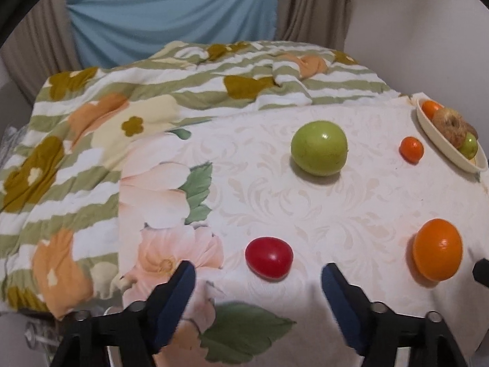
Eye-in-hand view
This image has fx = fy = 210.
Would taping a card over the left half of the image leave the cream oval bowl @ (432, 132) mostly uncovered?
yes
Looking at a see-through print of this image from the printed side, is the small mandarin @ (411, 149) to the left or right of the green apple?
right
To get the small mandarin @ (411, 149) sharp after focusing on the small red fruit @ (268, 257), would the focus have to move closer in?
no
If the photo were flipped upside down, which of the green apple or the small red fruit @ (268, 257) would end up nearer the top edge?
the small red fruit
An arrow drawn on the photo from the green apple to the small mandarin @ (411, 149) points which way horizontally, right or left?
right
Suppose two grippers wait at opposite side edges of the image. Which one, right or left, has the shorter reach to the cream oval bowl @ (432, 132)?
right
